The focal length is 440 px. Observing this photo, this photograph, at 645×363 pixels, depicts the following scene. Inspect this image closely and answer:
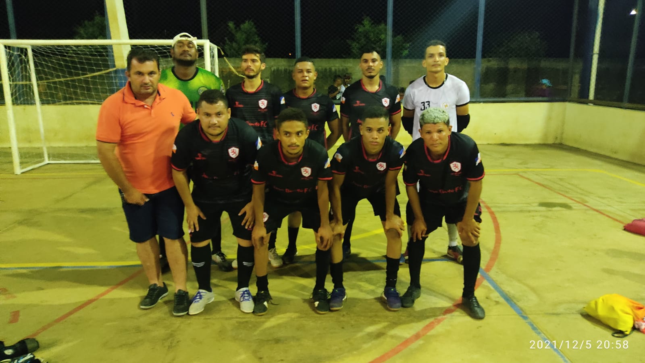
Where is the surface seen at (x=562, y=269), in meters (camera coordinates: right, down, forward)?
(2.09, 0.77, 3.80)

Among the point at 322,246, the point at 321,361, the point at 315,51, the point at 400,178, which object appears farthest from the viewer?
the point at 315,51

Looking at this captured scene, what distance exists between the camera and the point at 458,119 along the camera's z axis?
4.01 m

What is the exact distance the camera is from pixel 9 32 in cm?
946

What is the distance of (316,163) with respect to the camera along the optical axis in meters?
3.00

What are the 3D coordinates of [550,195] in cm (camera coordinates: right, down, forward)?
(313, 19, 599)

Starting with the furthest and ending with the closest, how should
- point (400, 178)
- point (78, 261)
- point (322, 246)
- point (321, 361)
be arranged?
point (400, 178)
point (78, 261)
point (322, 246)
point (321, 361)

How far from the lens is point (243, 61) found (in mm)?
3805

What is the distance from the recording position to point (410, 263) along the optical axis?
336 centimetres

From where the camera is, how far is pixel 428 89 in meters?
3.89

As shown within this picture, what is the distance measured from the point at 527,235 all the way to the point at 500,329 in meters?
1.96

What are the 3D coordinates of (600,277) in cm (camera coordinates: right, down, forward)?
(232, 80, 365)

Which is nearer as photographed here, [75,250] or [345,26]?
[75,250]

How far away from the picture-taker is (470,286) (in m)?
3.18

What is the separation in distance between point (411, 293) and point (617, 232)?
281cm

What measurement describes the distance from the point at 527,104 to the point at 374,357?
31.0 ft

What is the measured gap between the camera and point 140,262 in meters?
4.14

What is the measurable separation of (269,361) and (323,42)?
11.9 m

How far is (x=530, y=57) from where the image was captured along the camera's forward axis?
47.2 feet

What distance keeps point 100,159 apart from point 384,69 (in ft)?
33.5

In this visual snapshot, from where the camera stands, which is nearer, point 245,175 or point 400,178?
point 245,175

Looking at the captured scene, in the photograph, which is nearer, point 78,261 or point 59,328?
point 59,328

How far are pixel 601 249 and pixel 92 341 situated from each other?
4428mm
